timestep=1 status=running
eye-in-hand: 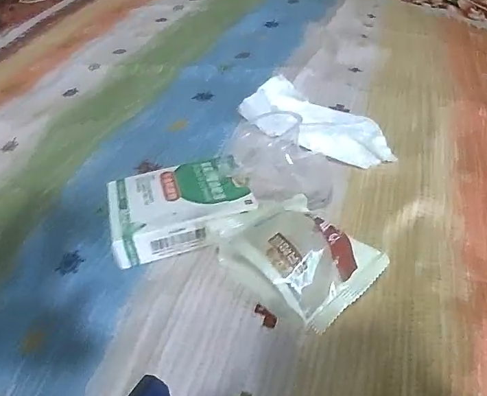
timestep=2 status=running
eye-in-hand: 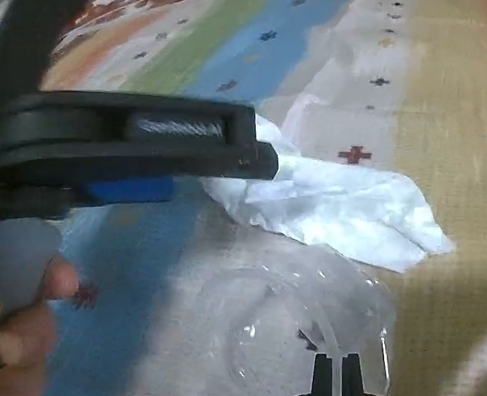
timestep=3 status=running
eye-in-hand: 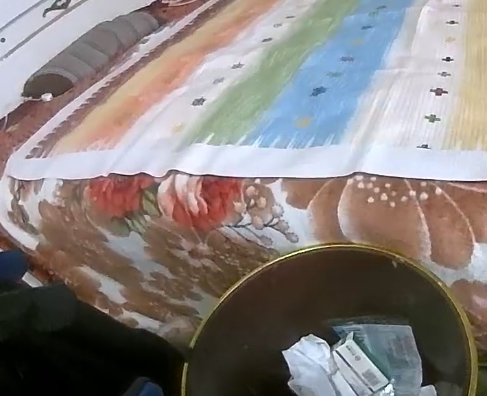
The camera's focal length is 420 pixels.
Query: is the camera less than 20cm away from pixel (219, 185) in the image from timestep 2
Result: no
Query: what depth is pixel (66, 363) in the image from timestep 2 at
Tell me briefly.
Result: 19.9cm or so.
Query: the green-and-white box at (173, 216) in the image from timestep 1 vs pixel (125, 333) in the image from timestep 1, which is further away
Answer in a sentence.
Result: The green-and-white box at (173, 216) in the image from timestep 1 is further away.
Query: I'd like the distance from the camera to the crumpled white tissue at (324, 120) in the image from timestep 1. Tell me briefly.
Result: Approximately 35.5cm.
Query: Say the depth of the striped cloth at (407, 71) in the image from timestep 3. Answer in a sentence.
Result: Its depth is about 48.3cm.
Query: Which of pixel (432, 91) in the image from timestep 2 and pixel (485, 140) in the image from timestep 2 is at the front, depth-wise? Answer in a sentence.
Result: The closer one is pixel (485, 140) in the image from timestep 2.
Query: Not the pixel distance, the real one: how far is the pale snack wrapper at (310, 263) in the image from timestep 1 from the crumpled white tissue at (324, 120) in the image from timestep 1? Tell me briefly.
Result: Around 18.4cm, point to point.
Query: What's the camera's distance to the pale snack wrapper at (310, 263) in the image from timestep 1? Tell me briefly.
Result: Maybe 20.5cm.
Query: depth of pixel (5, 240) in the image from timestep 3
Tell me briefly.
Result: Estimated at 77.3cm.
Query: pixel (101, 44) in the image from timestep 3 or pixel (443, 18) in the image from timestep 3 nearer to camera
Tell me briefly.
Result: Closer: pixel (443, 18) in the image from timestep 3
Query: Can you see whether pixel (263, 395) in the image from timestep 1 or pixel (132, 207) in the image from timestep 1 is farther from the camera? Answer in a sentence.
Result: That's pixel (132, 207) in the image from timestep 1.
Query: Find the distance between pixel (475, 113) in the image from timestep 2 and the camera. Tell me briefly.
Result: Roughly 25.8cm.
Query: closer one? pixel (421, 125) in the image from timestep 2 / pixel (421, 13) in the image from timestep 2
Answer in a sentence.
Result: Pretty sure it's pixel (421, 125) in the image from timestep 2.
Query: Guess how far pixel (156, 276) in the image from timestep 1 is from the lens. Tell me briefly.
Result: Close to 26.1cm.
